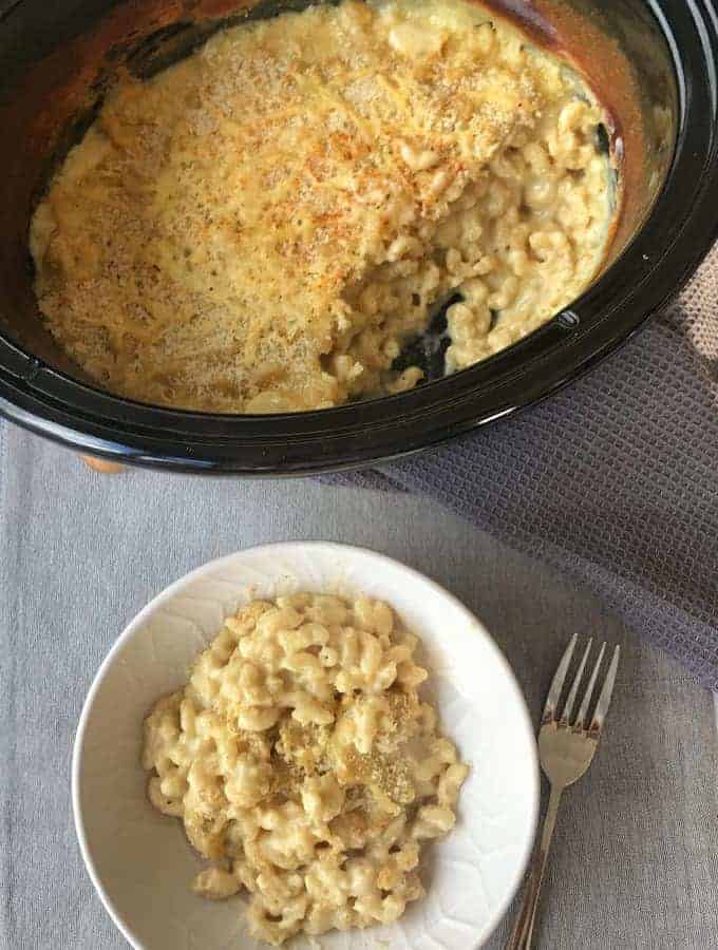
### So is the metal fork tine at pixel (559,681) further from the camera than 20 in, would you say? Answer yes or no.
yes

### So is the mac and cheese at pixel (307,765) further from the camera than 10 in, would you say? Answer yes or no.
yes

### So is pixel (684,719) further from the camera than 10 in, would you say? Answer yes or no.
yes

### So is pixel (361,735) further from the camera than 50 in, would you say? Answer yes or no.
no

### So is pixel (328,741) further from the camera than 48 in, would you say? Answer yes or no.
no

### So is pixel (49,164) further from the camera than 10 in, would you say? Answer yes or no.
yes

